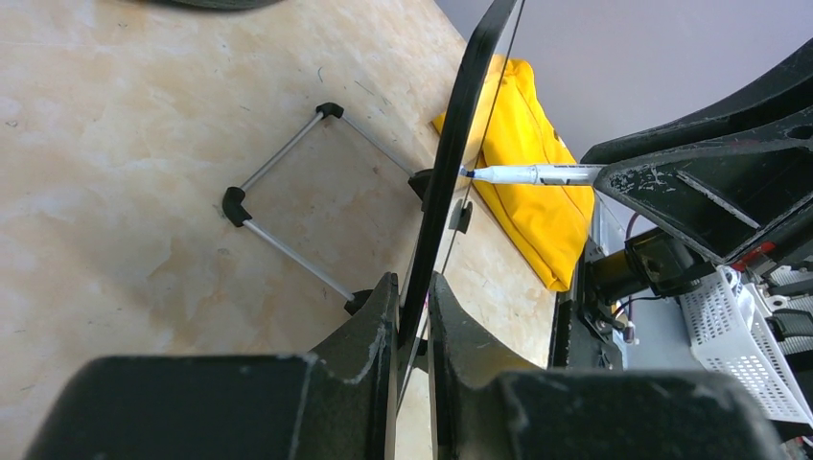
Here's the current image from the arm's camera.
**Tell me the gap between the fingertips and the marker located at (537,174). [m]**
0.083 m

